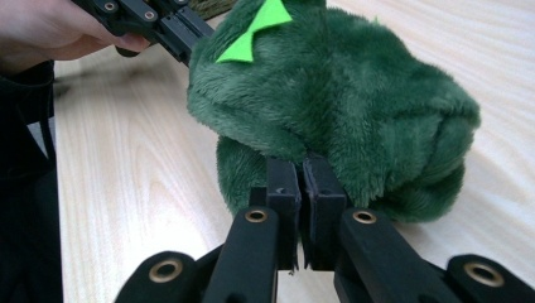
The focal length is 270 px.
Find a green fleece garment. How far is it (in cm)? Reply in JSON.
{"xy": [335, 96], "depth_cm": 12.1}
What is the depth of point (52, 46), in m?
0.227
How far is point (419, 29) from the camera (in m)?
0.241
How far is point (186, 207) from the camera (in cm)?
18.0
